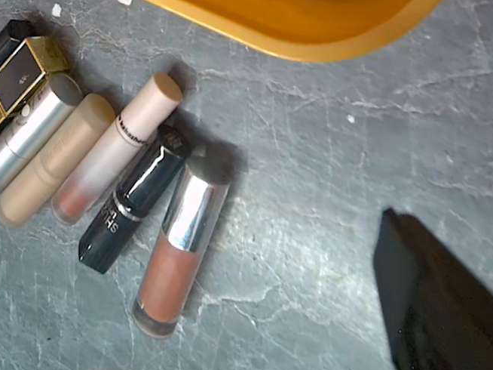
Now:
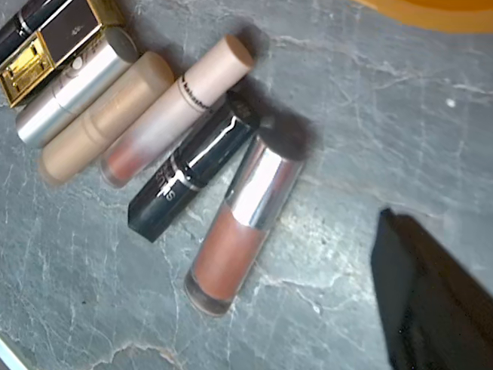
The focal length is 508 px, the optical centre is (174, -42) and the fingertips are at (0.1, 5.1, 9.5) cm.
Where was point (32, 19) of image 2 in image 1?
out of view
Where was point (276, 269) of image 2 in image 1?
[215, 288]
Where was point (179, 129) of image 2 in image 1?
[120, 165]
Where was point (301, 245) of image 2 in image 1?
[235, 263]
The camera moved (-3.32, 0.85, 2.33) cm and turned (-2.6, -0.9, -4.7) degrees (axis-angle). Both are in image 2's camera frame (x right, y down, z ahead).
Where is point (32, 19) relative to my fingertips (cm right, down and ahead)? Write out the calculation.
Same point in image 1: out of view, so can't triangulate
Depth by eye: about 27.6 cm
Right of the camera: about -7.7 cm
Down from the camera: about 3.1 cm
Offset = (right, down, depth) - fingertips = (-7.7, 3.1, 27.6) - (0.1, 5.1, 9.5) = (-7.8, -2.0, 18.1) cm
Between the fingers? no
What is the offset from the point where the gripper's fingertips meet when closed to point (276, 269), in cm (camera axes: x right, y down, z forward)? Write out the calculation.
Same point in image 1: (215, 288)
Lens distortion: small
Without the rotation = (215, 288) rotated by (2.6, 0.9, 4.7) degrees = (196, 259)
Shift in x = 196 - 276 = -80 px
Pixels from centre = 196 - 174 = 22 px
Depth = (focal length * move right - pixels from centre * move ahead) / shift = (508 * (-3.32) - 22 * 2.33) / (-80) = (-1686.56 - 51.26) / (-80) = -1737.82 / (-80) = 21.7 cm
Right of the camera: about 4.4 cm
Down from the camera: about 12.3 cm
Offset = (right, down, depth) - fingertips = (4.4, 12.3, 21.7) - (0.1, 5.1, 9.5) = (4.3, 7.2, 12.2) cm
Between the fingers? no
